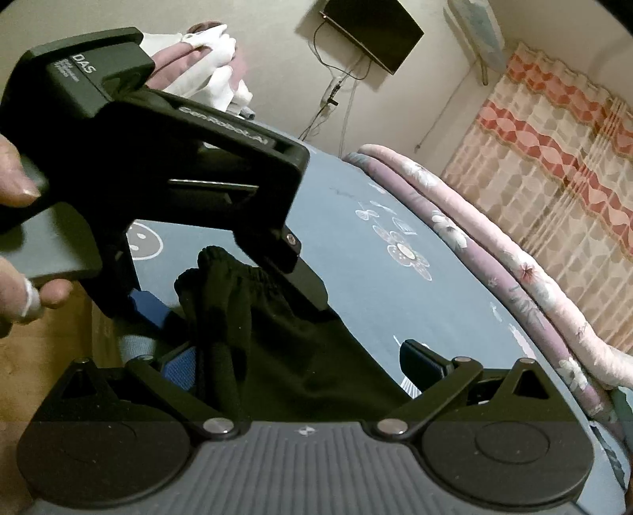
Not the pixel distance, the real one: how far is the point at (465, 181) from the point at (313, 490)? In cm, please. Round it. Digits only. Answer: 296
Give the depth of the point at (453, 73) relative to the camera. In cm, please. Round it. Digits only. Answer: 198
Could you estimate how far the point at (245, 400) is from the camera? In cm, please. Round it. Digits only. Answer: 16
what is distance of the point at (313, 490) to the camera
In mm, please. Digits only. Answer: 39
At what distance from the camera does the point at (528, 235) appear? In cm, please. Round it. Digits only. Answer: 196
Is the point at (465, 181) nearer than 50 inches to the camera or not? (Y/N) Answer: N.
